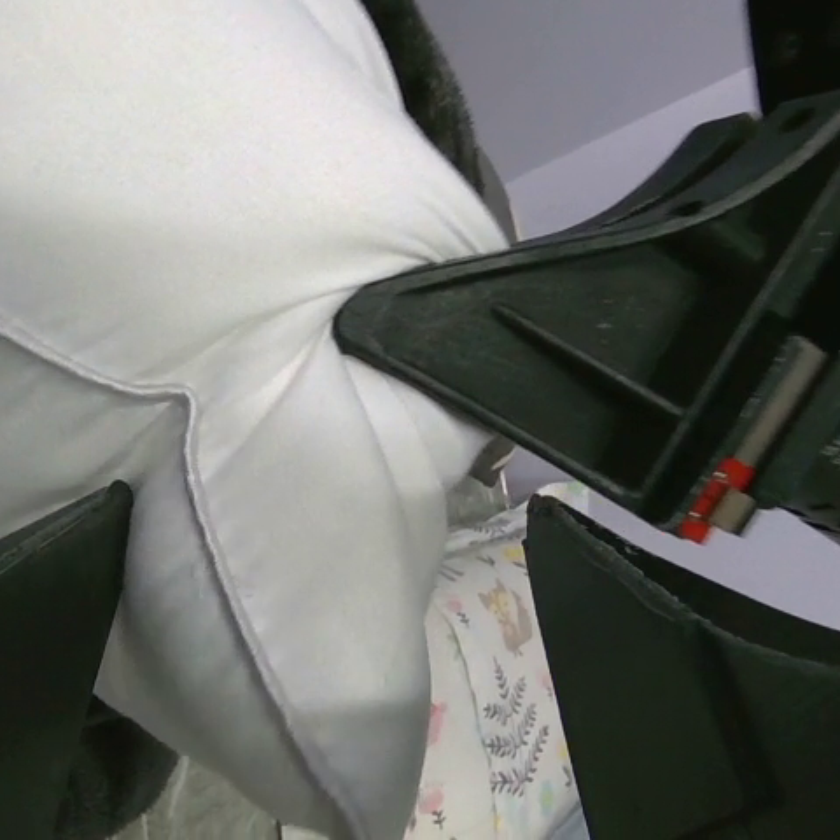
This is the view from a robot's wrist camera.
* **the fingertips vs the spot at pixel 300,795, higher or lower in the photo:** Higher.
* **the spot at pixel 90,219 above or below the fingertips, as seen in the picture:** Above.
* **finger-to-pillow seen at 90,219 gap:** 7 centimetres.
